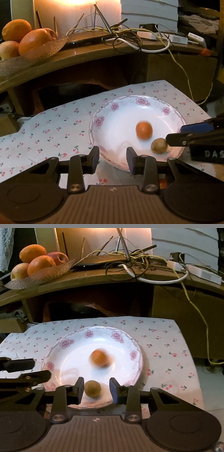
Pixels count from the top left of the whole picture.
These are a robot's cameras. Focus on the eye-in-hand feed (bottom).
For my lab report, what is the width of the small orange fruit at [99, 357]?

approx. 2.7 cm

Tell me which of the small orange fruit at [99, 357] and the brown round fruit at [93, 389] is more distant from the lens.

the small orange fruit

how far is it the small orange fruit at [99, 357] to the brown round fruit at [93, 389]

approx. 6.2 cm

